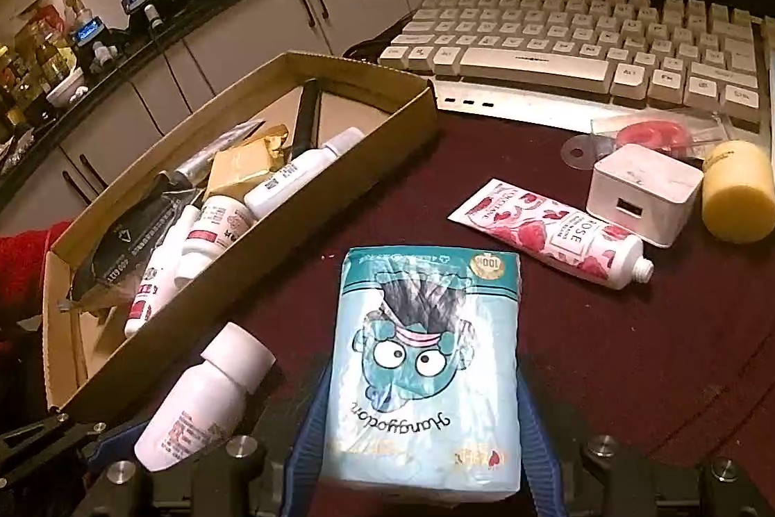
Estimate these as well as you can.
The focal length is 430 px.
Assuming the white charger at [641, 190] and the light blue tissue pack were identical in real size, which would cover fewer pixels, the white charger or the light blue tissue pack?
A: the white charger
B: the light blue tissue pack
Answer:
A: the white charger
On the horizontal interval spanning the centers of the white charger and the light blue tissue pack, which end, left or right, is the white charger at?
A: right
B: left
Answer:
A: right
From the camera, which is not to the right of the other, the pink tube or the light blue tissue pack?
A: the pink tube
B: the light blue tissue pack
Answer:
B: the light blue tissue pack
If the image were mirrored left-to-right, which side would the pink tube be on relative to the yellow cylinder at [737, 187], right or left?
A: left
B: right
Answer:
B: right
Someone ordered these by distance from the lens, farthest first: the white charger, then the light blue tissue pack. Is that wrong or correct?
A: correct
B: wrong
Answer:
A: correct
